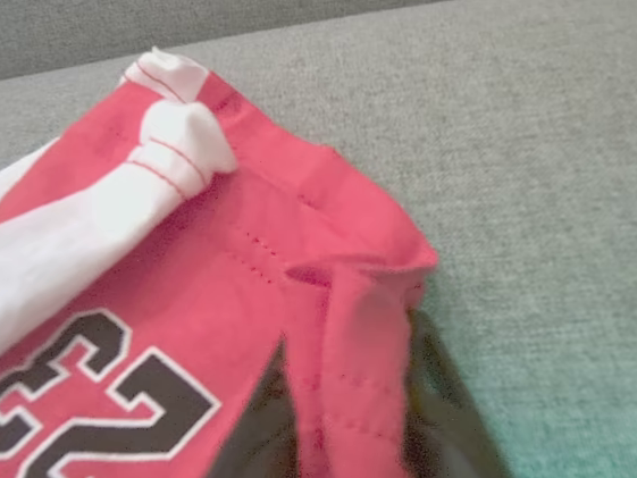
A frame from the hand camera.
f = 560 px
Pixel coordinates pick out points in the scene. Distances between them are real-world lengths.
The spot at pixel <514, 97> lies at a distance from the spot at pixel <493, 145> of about 0.6 inches.
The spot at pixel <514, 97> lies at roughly 4.9 inches from the camera.
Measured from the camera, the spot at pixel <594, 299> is 3.8 inches away.
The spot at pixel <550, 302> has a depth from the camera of 3.8 inches.
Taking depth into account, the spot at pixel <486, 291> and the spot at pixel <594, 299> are 0.7 inches apart.
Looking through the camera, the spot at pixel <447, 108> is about 5.0 inches away.
